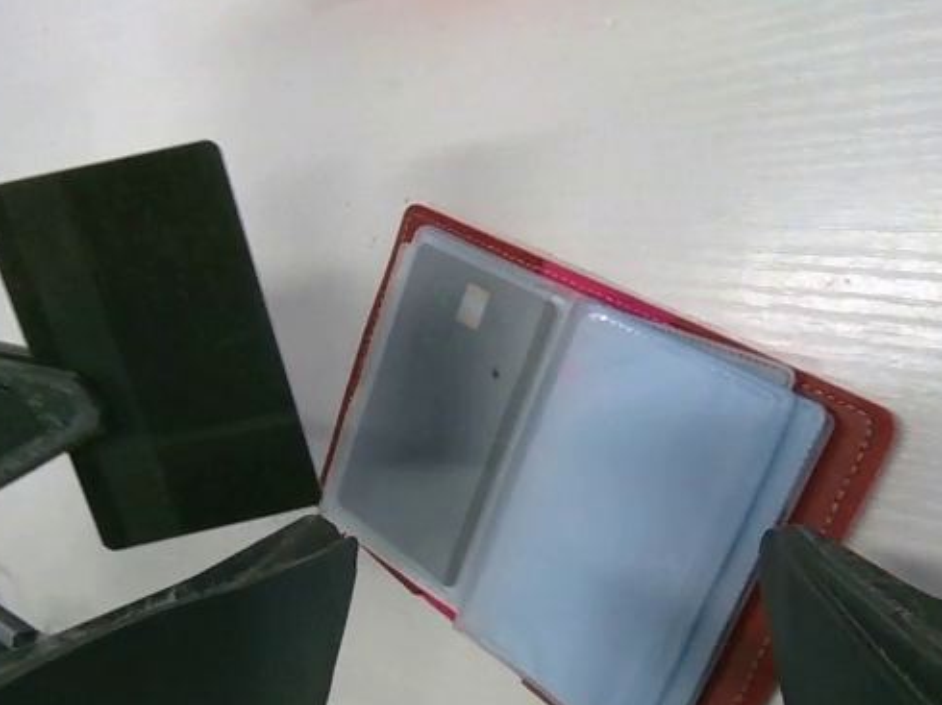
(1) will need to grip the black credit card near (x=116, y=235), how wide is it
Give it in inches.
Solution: I'd put it at 1.8 in.
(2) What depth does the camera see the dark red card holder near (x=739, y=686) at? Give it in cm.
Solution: I'd estimate 18.3 cm.
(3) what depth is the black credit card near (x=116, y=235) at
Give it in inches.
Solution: Estimated at 7.1 in.
